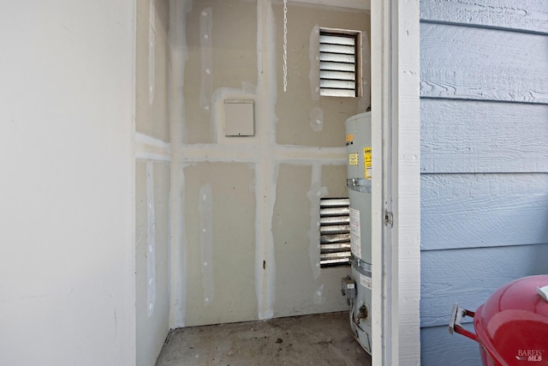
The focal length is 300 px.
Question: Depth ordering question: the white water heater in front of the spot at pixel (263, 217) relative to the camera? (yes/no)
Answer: yes

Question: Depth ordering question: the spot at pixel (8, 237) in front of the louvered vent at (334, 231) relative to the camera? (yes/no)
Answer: yes

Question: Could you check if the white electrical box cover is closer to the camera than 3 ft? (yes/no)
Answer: no

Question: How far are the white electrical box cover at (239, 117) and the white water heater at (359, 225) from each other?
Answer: About 3.7 ft.

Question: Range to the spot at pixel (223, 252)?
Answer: Roughly 7.1 ft.

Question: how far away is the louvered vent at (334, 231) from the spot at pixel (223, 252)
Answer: Roughly 2.8 ft in a straight line.

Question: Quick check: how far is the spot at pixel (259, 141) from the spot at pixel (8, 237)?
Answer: 4.9 ft or so.

